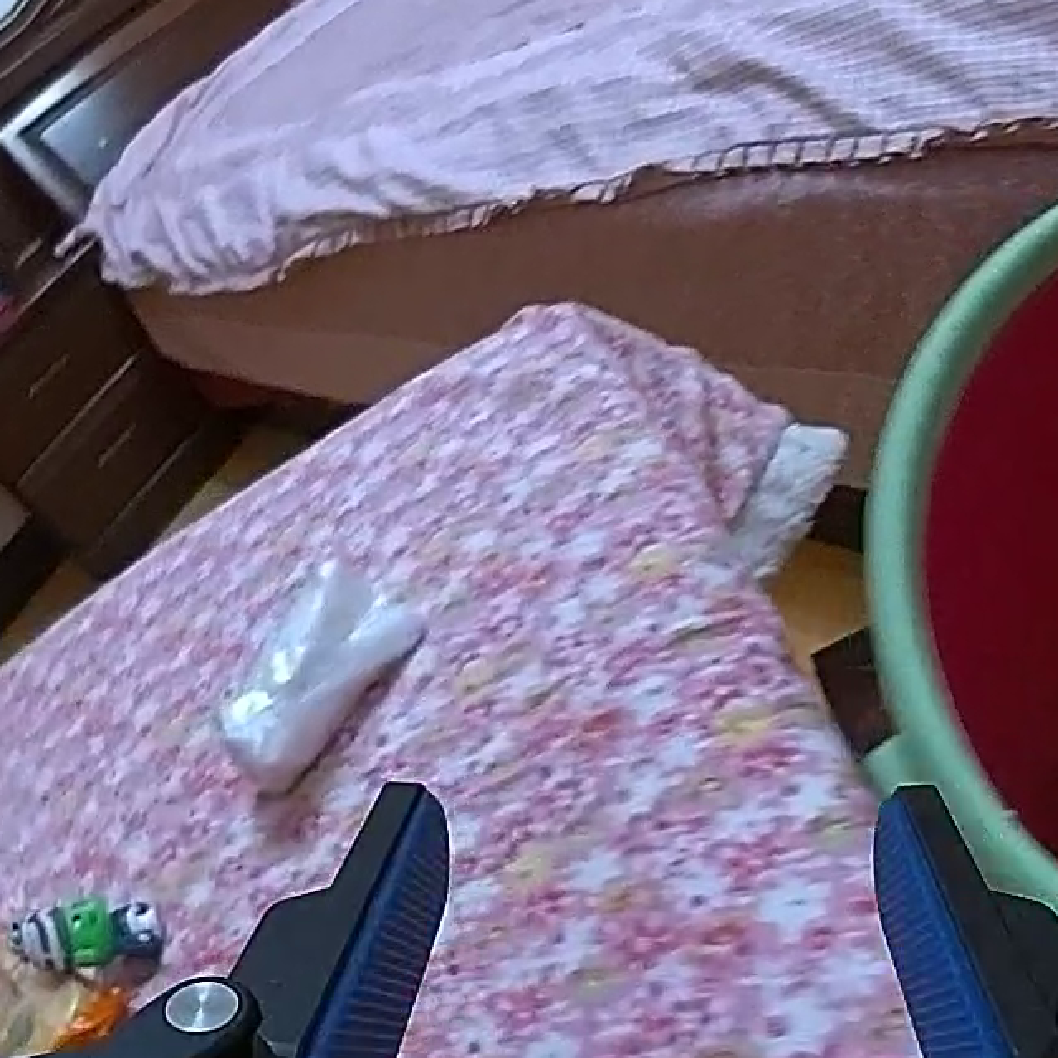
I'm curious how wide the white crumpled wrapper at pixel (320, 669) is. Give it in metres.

0.033

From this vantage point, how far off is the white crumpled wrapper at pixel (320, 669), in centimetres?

28.4

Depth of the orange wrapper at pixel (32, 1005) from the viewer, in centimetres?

23.8

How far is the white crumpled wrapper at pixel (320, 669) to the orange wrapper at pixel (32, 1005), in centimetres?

14.1

